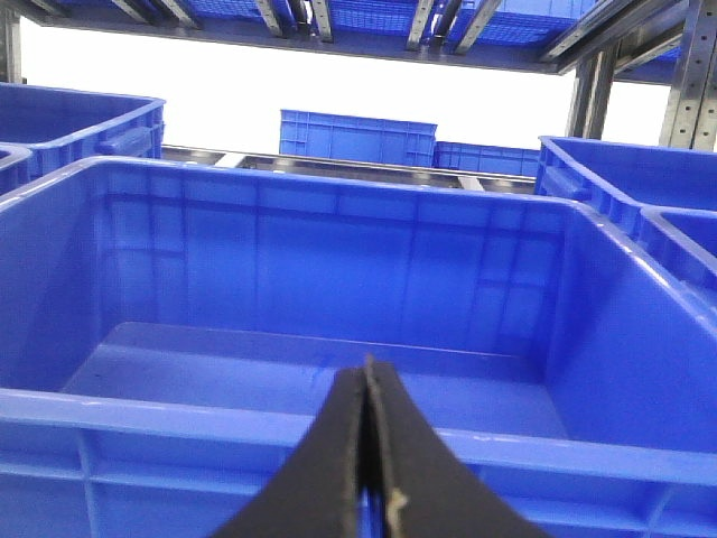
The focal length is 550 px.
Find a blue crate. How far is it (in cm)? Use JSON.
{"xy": [309, 133], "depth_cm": 152.2}
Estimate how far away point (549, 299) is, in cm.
49.6
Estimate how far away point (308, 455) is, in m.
0.080
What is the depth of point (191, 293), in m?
0.513
